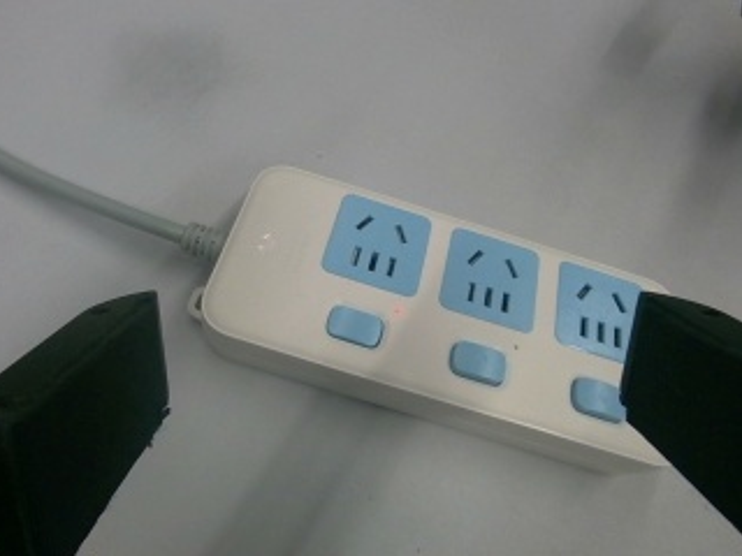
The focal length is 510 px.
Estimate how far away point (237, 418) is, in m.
0.175
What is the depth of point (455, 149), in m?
0.245
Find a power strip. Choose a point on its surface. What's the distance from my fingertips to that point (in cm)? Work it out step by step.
Where the fingertips would meet: at (390, 311), depth ≈ 11.4 cm
Power strip: at (397, 306), depth ≈ 17.1 cm
Ahead = object depth − fingertip depth = 17.1 − 11.4 = 5.7 cm
Right of the fingertips ≈ 0.7 cm
Down from the fingertips ≈ 0.2 cm
Total distance = √(ahead² + right² + down²) = √(5.7² + 0.7² + 0.2²) = 5.7 cm
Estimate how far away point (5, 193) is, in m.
0.200
